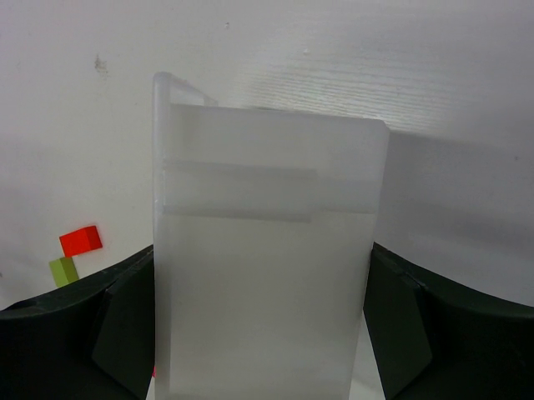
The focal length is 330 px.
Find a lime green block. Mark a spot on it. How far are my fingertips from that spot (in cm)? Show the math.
Where the fingertips would meet: pixel (264, 244), depth ≈ 14.9 cm
Lime green block: pixel (62, 267), depth ≈ 36.4 cm
Forward = object depth − fingertip depth = 36.4 − 14.9 = 21.5 cm
Right of the fingertips ≈ -22.6 cm
Down from the fingertips ≈ 5.6 cm
Total distance = √(forward² + right² + down²) = √(21.5² + (-22.6)² + 5.6²) = 31.7 cm
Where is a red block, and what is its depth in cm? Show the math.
Position in the image: (82, 241)
Opposite edges: (76, 230), (84, 252)
Size in the image = √((84 − 76)² + (252 − 230)²) = 23 px
Physical size ≈ 2.4 cm
Distance from the camera = focal length × physical size ÷ size in the image = 330 × 2.4 ÷ 23 = 34.4 cm
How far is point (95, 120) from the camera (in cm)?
31.7
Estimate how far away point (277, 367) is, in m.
0.12
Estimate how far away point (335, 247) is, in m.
0.12
